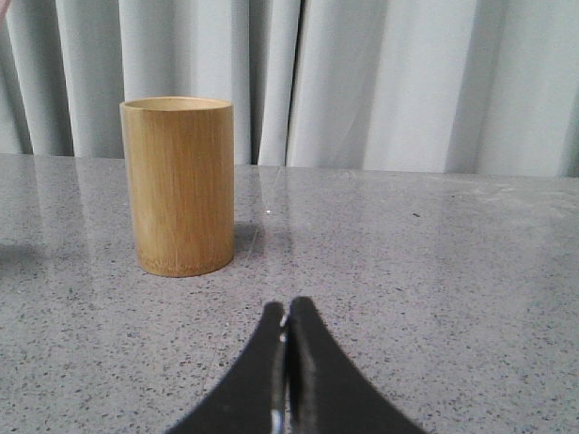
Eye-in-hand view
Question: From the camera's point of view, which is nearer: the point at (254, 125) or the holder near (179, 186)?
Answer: The holder near (179, 186)

